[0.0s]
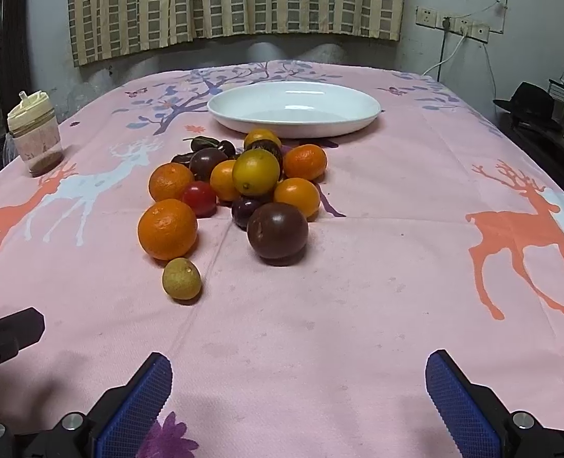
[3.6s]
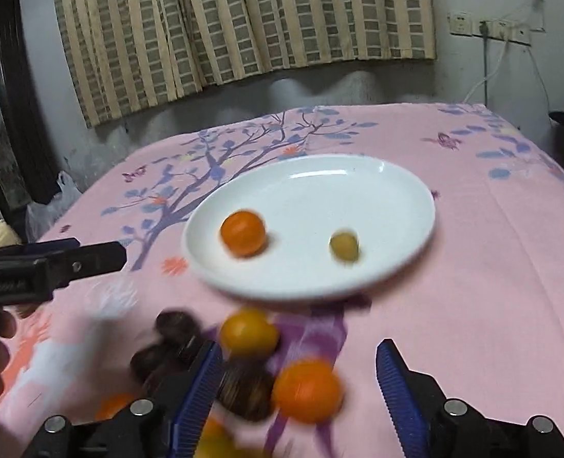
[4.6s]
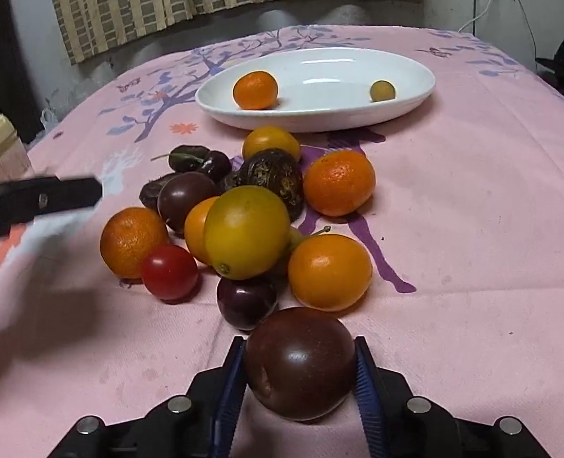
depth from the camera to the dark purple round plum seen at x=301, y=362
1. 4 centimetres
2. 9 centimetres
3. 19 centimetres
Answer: 2
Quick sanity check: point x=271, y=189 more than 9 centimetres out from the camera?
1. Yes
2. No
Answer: 1
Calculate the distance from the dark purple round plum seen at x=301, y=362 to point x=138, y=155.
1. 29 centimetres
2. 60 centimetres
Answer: 1
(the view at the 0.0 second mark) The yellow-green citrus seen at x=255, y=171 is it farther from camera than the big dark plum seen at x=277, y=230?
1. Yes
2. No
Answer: 1
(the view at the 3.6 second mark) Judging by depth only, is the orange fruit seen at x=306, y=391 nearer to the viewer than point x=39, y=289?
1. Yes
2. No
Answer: 2
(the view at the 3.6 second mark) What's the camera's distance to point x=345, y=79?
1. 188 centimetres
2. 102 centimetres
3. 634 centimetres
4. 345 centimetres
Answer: 2
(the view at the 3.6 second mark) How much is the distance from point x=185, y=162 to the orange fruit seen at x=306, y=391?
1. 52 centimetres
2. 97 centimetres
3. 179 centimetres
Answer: 1
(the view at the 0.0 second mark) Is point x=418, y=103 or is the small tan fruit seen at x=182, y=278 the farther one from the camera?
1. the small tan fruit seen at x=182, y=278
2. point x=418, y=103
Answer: 2
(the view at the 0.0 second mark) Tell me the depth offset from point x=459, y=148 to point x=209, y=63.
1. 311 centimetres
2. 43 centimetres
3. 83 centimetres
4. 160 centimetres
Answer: 3
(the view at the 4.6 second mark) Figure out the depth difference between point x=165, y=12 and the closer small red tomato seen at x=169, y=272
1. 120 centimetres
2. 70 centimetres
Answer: 2
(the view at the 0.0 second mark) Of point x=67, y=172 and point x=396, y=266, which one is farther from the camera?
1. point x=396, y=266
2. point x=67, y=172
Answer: 2
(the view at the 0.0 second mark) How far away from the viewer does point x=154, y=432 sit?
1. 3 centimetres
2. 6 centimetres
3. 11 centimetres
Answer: 3
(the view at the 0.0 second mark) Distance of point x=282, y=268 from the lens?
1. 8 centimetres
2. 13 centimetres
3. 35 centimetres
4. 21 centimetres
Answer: 4
